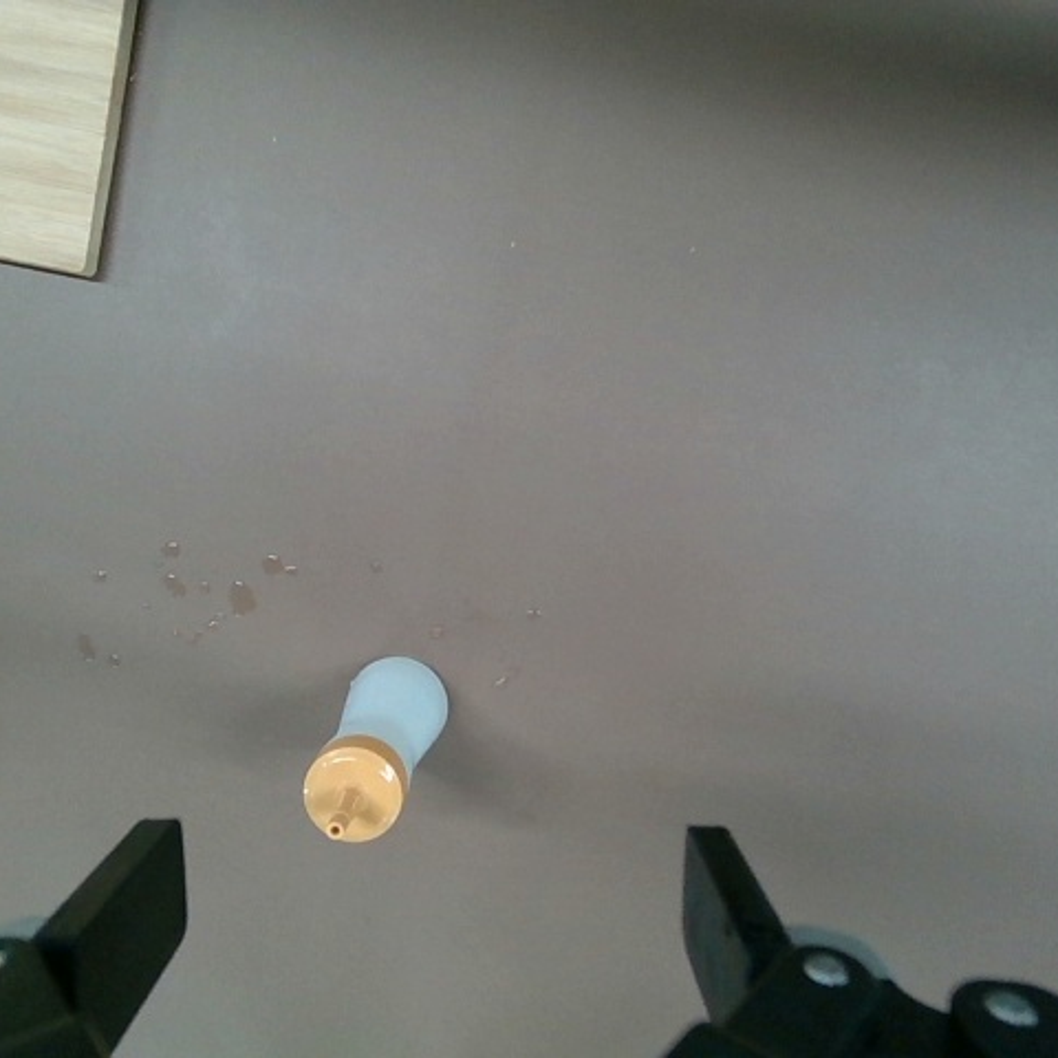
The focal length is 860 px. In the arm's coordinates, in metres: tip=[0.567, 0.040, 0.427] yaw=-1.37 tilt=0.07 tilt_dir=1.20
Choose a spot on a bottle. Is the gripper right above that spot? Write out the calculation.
Bottle: at (395, 706)
Spot straight below the gripper: (512, 569)
Error right in the image ≈ -0.071 m
Error up in the image ≈ -0.076 m
Image right, in the arm's axes = (cos(yaw), sin(yaw)) = (cos(-1.37), sin(-1.37)) = (0.199, -0.980)
Image up, in the arm's axes = (-sin(yaw), cos(yaw)) = (0.980, 0.199)
Move = error right × image right + error up × image up = -0.071 × (0.199, -0.980) + (-0.076) × (0.980, 0.199) = (-0.089, 0.054) m
Goal = tip + move = (0.567, 0.040) + (-0.089, 0.054) = (0.478, 0.094) m
Distance to move = √((-0.089)² + 0.054²) = 0.104 m
Lined up (within 0.02 m)? 0.104 ≥ 0.02, so no
